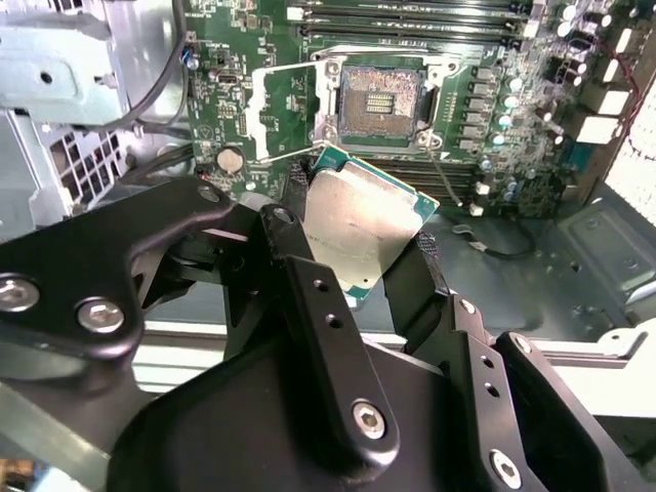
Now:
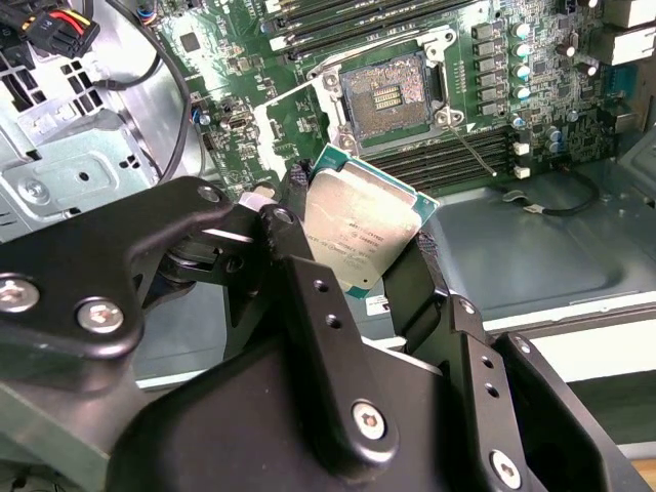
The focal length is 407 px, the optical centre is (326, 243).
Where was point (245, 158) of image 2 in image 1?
[223, 116]
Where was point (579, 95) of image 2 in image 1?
[541, 157]
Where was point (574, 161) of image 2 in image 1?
[520, 213]
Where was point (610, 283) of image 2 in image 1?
[528, 327]
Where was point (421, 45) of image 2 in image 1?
[426, 65]
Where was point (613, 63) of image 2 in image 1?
[578, 139]
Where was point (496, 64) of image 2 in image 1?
[484, 106]
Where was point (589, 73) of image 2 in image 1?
[556, 141]
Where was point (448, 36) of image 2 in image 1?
[451, 66]
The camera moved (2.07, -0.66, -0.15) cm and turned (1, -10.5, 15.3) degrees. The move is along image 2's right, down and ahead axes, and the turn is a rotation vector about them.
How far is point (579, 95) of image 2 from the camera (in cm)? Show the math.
Same point in image 1: (541, 157)
Lens distortion: small
Corrected for the turn = (541, 157) rotated by (-1, 10.5, -15.3) degrees = (611, 84)
Disparity in x = 611 - 579 = 32 px
Pixels from centre = 611 - 326 = 285 px
Depth = (focal length * move right - pixels from centre * move ahead) / disparity = (407 * 2.07 - 285 * (-0.15)) / 32 = (842.49 - (-42.75)) / 32 = 885.24 / 32 = 27.7 cm
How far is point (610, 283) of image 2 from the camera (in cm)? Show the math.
Same point in image 1: (528, 327)
Lens distortion: small
Corrected for the turn = (528, 327) rotated by (-1, 10.5, -15.3) degrees = (650, 271)
Disparity in x = 650 - 610 = 40 px
Pixels from centre = 650 - 326 = 324 px
Depth = (focal length * move right - pixels from centre * move ahead) / disparity = (407 * 2.07 - 324 * (-0.15)) / 40 = (842.49 - (-48.6)) / 40 = 891.09 / 40 = 22.3 cm
